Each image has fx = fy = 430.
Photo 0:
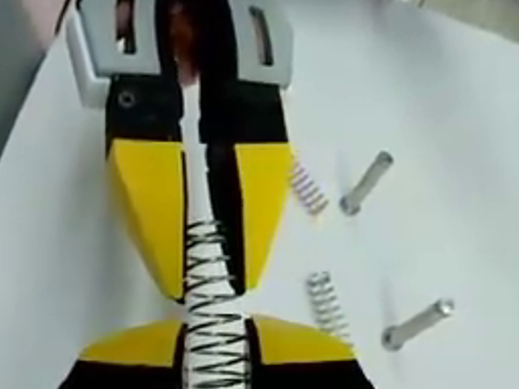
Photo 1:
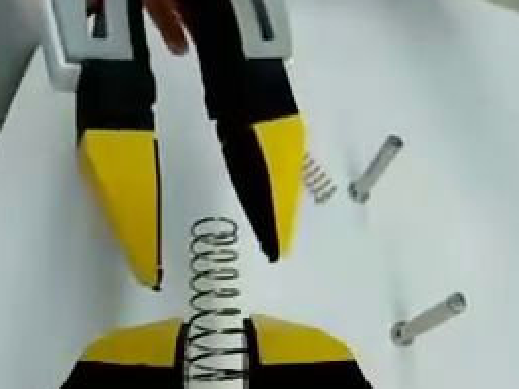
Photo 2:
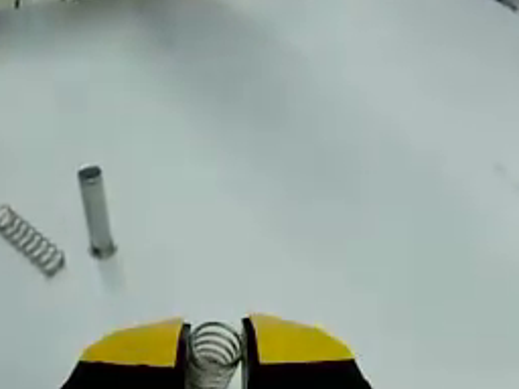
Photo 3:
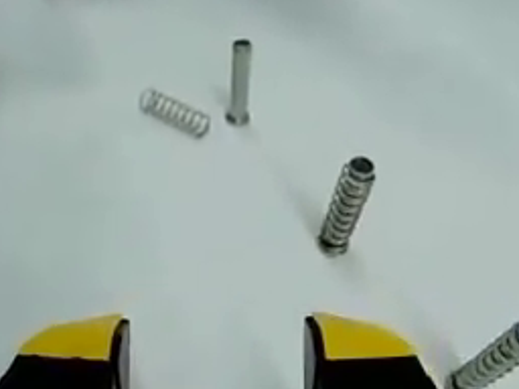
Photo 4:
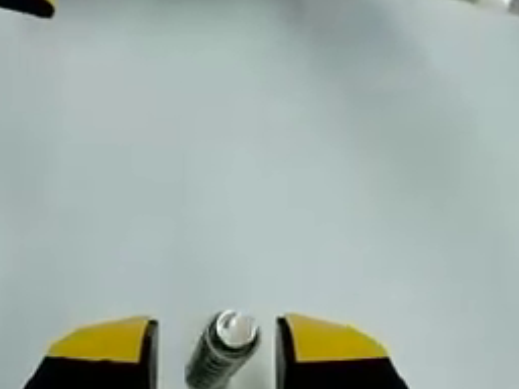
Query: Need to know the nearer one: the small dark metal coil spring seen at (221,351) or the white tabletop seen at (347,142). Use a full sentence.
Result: For the small dark metal coil spring seen at (221,351) versus the white tabletop seen at (347,142), closer to the camera is the small dark metal coil spring.
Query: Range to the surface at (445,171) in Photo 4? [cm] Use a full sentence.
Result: Measured from the camera, the surface at (445,171) in Photo 4 is 27.3 centimetres away.
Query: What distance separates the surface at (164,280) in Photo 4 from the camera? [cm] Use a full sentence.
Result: The surface at (164,280) in Photo 4 sits 17.7 centimetres from the camera.
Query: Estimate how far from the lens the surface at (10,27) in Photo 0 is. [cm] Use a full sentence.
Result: The photo places the surface at (10,27) in Photo 0 at a depth of 27.9 centimetres.
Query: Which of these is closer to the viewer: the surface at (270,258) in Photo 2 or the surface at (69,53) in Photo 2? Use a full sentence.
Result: Between the surface at (270,258) in Photo 2 and the surface at (69,53) in Photo 2, the one that comes first in depth is the surface at (270,258) in Photo 2.
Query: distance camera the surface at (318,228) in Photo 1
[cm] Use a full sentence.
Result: The photo places the surface at (318,228) in Photo 1 at a depth of 27.7 centimetres.
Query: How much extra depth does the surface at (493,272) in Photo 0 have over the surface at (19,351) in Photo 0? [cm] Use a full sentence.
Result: The additional distance from the camera to the surface at (493,272) in Photo 0, beyond the surface at (19,351) in Photo 0, is 13.4 centimetres.
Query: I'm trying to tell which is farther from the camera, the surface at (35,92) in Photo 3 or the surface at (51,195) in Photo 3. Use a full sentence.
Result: Out of the surface at (35,92) in Photo 3 and the surface at (51,195) in Photo 3, the one further from the camera is the surface at (35,92) in Photo 3.
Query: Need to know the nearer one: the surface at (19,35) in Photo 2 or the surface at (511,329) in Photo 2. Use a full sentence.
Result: Of the surface at (19,35) in Photo 2 and the surface at (511,329) in Photo 2, the lower depth value goes to the surface at (511,329) in Photo 2.
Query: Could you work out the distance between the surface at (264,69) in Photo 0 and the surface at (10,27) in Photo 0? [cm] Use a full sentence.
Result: The distance of the surface at (264,69) in Photo 0 from the surface at (10,27) in Photo 0 is about 25.1 centimetres.
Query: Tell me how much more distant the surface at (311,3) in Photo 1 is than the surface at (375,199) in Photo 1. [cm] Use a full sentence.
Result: How much farther the surface at (311,3) in Photo 1 is than the surface at (375,199) in Photo 1 from the camera: 13.7 centimetres.
